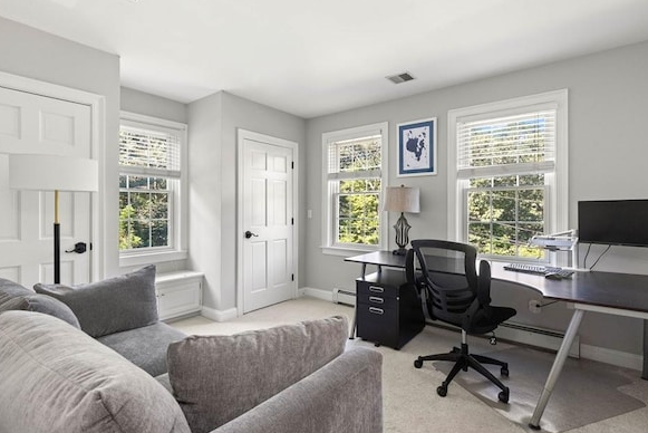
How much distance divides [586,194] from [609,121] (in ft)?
1.98

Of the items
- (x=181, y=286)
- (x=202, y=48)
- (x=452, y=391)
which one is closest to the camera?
(x=452, y=391)

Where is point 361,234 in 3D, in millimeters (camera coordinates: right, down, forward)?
(482, 234, 4237)

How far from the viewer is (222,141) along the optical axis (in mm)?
3646

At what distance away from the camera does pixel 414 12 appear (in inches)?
87.7

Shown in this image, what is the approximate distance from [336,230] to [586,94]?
9.52 feet

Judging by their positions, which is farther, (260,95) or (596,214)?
(260,95)

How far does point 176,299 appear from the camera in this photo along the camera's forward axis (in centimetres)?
361

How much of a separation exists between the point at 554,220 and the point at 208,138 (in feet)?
11.7

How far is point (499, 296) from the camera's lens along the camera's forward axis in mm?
3148

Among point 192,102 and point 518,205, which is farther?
point 192,102

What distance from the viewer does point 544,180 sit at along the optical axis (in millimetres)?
3009

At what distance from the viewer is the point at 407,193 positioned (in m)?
3.45

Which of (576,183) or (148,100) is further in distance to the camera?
(148,100)

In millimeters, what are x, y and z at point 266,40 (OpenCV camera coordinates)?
(-454, -1372, 2594)

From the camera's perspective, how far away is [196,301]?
3799 mm

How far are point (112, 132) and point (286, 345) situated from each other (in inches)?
106

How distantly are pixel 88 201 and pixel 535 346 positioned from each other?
13.1 ft

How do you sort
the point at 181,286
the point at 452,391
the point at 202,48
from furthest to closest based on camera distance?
1. the point at 181,286
2. the point at 202,48
3. the point at 452,391

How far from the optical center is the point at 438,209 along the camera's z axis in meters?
3.55

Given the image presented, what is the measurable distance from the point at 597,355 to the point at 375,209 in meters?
2.45

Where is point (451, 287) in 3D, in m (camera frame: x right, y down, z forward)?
(0.97, 0.54, 2.55)

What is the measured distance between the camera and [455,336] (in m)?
3.24
